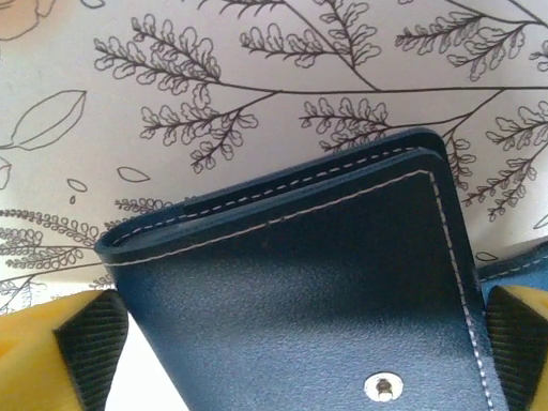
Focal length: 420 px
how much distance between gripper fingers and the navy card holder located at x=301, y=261 17 mm.
